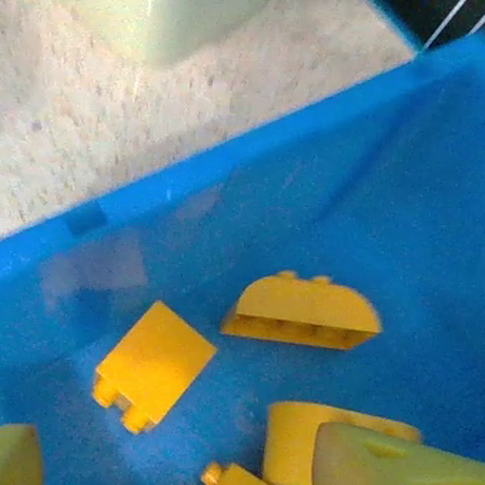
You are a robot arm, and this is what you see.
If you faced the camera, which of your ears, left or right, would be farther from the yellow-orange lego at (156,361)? Left.
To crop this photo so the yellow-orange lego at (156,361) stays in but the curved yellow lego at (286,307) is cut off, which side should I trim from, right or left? Right.
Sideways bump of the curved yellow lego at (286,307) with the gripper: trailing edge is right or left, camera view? Left.
